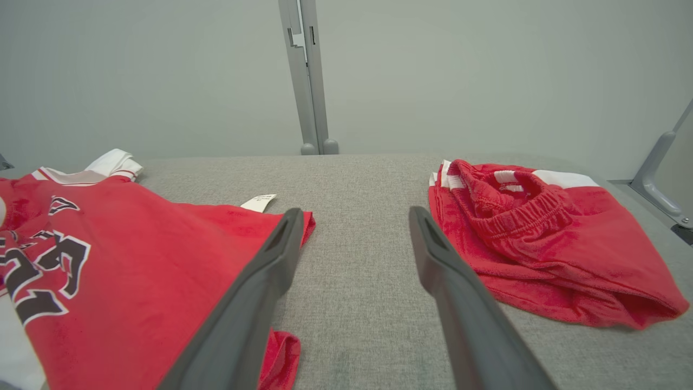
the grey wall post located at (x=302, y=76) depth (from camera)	0.60 m
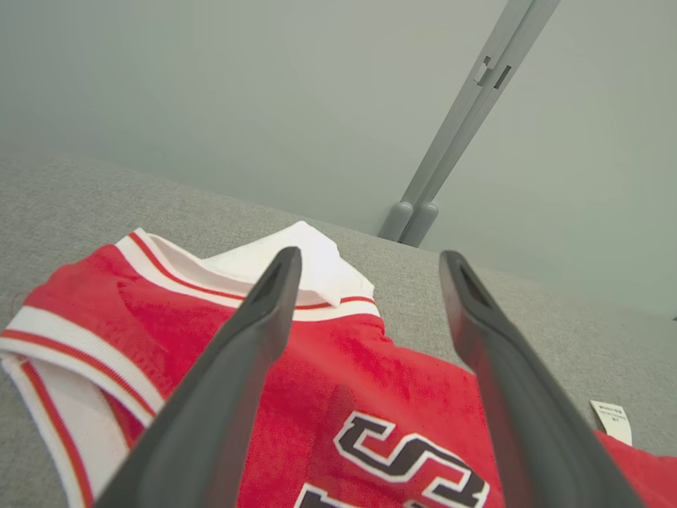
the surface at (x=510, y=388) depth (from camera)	0.07 m
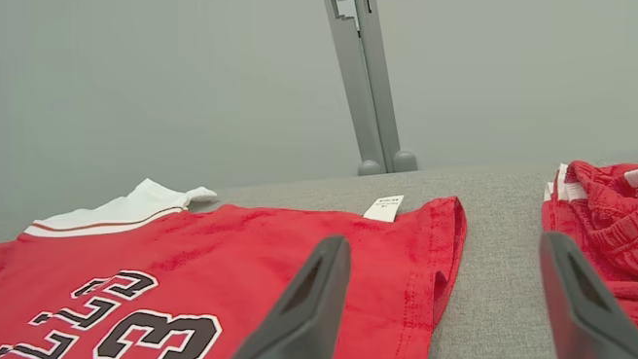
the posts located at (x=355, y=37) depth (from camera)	0.72 m
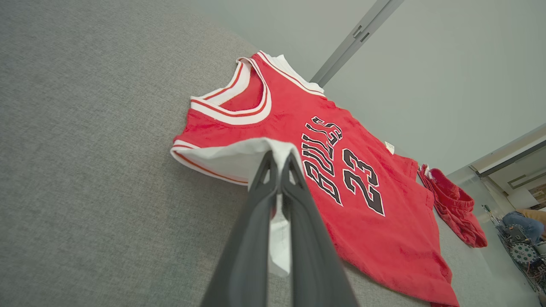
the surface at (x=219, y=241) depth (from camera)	0.16 m
